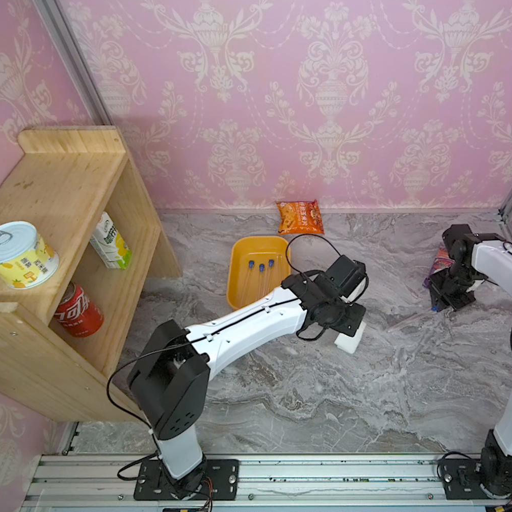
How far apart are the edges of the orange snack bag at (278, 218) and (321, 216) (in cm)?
13.9
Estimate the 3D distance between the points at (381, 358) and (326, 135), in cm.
60.7
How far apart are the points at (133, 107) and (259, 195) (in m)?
0.426
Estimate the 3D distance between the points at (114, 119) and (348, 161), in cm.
65.2
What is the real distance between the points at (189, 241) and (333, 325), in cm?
62.3
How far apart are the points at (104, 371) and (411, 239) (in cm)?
87.6
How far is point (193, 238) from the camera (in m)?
1.163
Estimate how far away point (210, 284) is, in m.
1.059
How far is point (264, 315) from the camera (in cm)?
53.9
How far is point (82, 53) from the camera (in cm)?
87.8
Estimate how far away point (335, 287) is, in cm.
64.7
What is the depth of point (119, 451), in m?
0.795
